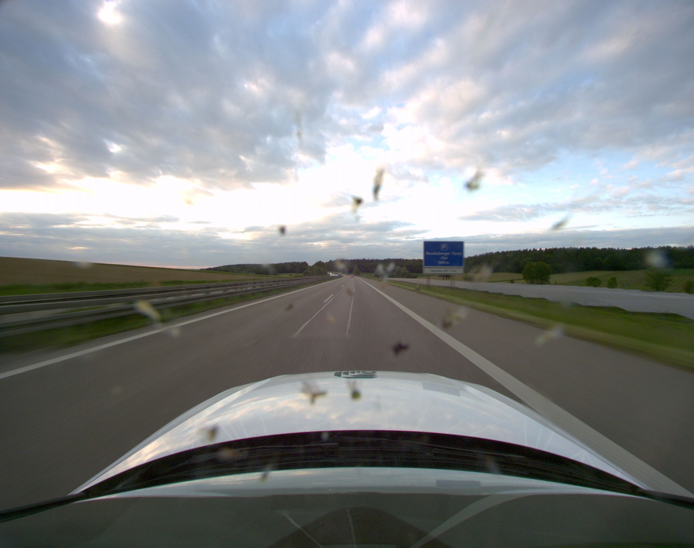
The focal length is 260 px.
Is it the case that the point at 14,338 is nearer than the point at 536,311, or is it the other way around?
the point at 14,338

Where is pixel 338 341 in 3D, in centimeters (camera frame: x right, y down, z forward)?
(-31, 158, 602)

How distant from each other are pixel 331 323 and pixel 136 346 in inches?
187

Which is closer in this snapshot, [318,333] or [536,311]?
[318,333]

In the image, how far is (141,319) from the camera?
28.1 feet

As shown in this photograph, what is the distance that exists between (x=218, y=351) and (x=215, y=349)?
0.22 meters

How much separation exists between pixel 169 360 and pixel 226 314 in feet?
19.7

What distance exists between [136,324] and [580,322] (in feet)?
45.7

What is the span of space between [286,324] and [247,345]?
7.70 feet

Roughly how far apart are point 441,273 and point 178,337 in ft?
76.0

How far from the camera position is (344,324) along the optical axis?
7.81 meters

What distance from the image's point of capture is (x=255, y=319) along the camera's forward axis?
29.9 ft

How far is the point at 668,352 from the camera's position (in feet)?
15.2

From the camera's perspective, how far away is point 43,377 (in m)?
4.04

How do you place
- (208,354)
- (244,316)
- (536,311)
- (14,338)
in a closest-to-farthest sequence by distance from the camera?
1. (208,354)
2. (14,338)
3. (244,316)
4. (536,311)

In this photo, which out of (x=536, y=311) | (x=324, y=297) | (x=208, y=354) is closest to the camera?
(x=208, y=354)

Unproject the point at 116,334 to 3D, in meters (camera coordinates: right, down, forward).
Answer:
(-6.45, 1.67, 7.12)

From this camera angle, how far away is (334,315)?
31.9 feet

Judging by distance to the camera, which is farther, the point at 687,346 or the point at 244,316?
the point at 244,316

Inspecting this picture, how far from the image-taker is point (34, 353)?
557 centimetres

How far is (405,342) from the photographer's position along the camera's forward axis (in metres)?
5.65

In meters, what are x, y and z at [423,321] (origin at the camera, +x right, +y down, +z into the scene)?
(2.27, 1.53, 8.24)

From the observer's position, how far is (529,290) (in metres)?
79.6
